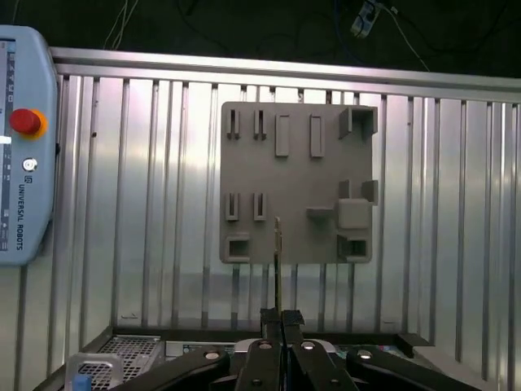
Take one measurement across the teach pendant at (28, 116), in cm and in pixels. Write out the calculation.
Physical size: about 28.9 cm
Endpoints: (28, 27), (28, 261)
Apparent size = 261 - 27 = 234 px
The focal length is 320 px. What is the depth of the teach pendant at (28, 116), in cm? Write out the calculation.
Depth = focal length * physical size / apparent size = 320 * 28.9 / 234 = 39.5 cm
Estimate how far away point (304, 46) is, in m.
1.300
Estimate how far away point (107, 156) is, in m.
0.431
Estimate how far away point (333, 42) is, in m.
1.308
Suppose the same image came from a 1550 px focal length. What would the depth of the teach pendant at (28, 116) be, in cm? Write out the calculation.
Depth = focal length * physical size / apparent size = 1550 * 28.9 / 234 = 191.4 cm
